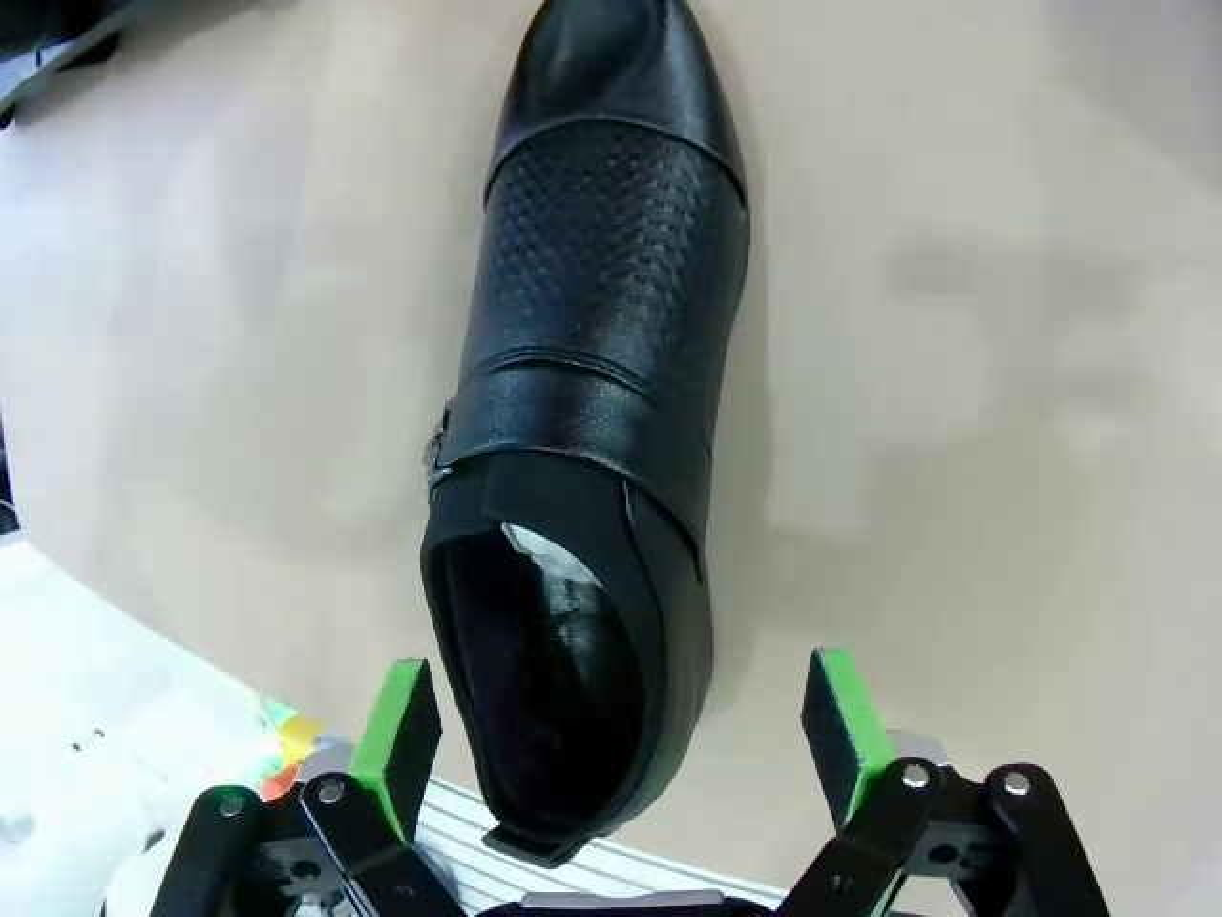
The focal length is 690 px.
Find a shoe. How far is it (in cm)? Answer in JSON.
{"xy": [596, 344], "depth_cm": 16.2}
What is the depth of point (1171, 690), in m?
0.18
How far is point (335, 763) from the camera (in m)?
0.10
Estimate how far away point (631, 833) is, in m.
0.28
